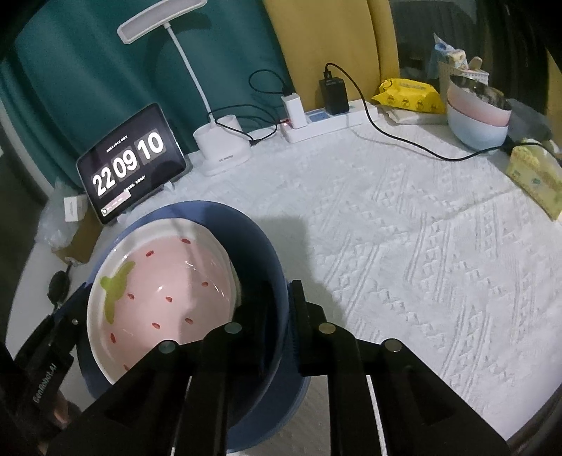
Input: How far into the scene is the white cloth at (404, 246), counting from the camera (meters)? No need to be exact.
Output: 0.18 meters
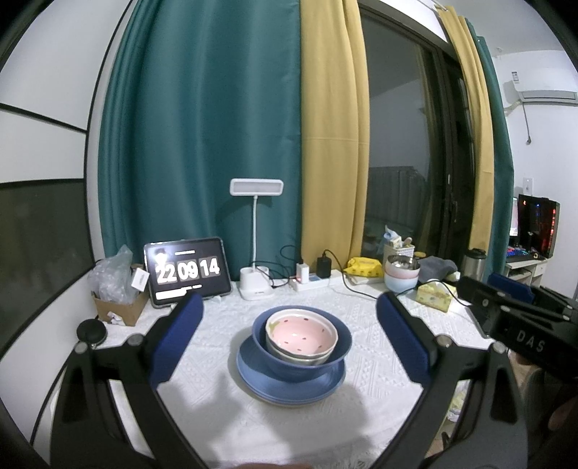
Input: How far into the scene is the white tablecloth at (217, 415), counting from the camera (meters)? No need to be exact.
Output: 0.23 meters
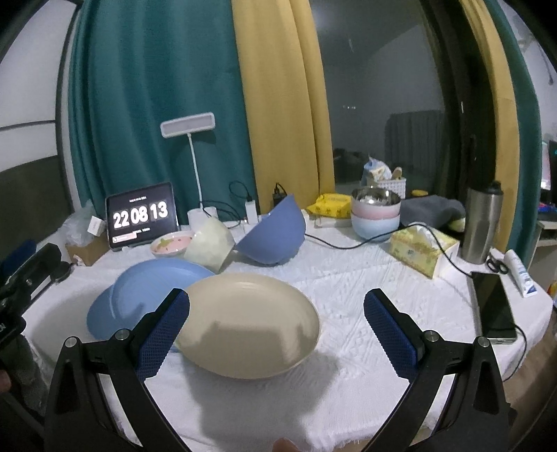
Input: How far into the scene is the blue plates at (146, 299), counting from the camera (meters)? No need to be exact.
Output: 0.27 meters
